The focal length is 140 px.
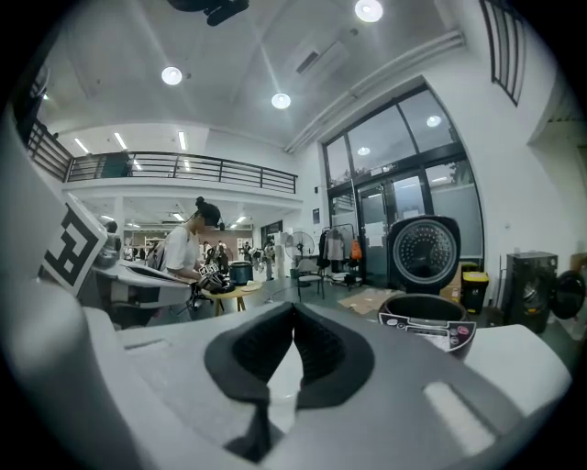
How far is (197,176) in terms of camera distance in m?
3.257

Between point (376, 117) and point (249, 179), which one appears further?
point (249, 179)

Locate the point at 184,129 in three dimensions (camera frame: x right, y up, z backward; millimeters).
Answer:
(-3301, 3180, -2864)

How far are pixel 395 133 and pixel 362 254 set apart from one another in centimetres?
297.6

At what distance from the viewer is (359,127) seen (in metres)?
3.036

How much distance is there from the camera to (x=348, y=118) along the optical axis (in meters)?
2.996

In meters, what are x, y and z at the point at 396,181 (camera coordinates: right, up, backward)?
(2.158, 1.167, -2.451)

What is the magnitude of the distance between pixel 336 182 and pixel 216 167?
139.77 inches

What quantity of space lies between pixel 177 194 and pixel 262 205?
2.363 metres

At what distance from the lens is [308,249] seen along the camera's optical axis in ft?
14.244

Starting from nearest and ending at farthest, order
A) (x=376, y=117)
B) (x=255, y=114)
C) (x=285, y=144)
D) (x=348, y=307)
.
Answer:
(x=348, y=307) → (x=376, y=117) → (x=255, y=114) → (x=285, y=144)

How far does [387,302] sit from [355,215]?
3.306 meters

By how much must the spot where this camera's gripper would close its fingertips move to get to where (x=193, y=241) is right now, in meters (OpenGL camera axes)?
(-0.805, 0.007, -0.850)

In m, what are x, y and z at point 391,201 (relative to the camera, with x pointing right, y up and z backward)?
(2.063, 0.745, -2.590)

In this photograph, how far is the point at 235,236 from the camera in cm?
619.9

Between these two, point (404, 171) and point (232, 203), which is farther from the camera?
point (232, 203)

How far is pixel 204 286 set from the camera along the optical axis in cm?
89.6

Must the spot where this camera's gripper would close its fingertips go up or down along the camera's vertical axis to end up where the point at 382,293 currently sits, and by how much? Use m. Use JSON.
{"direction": "down", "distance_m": 1.106}

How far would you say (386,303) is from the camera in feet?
1.184

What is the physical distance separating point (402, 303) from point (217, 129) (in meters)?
5.404

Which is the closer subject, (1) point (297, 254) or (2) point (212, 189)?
(2) point (212, 189)

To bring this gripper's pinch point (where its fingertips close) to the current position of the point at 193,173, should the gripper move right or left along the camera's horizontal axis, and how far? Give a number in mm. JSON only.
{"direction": "left", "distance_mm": 2774}

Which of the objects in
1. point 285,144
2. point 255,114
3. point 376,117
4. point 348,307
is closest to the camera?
point 348,307

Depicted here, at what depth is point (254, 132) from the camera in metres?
3.904

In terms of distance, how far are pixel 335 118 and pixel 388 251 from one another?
12.788ft

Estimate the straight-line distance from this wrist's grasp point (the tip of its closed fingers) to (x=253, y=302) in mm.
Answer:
2904

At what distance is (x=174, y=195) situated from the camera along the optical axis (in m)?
2.669
